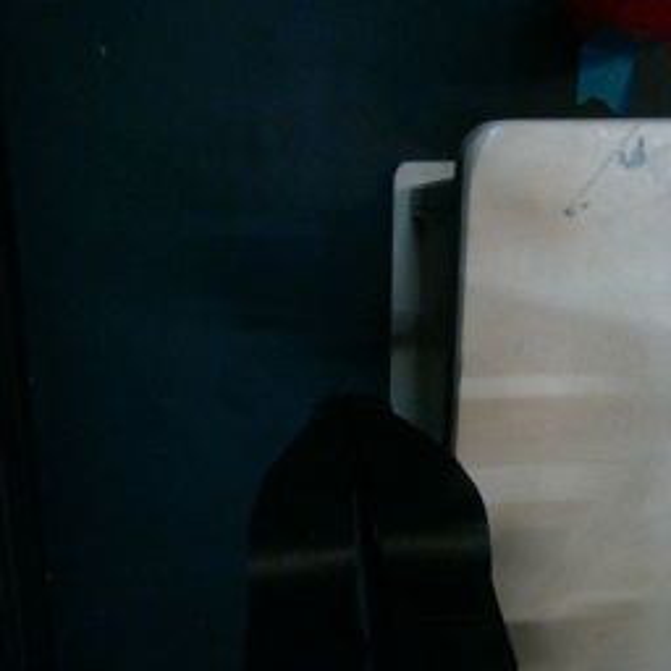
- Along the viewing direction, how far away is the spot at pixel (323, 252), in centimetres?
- 24.4 cm.
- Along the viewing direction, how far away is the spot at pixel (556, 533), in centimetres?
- 11.9 cm.
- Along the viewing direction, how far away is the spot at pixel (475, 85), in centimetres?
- 22.3 cm.
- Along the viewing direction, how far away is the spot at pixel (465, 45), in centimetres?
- 22.0 cm.
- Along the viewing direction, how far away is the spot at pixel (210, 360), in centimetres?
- 25.7 cm.
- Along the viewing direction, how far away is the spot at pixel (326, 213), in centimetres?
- 24.0 cm.
